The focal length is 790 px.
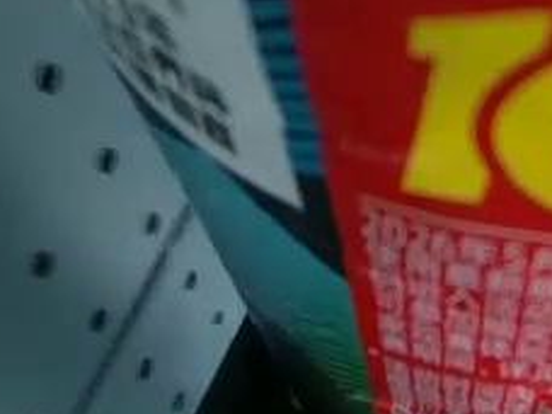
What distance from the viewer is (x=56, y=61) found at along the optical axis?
15.1 centimetres

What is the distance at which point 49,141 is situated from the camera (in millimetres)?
154

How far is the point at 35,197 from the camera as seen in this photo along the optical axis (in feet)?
0.508

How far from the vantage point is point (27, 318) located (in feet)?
0.526

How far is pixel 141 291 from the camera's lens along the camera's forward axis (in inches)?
7.44

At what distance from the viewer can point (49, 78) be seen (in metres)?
0.152
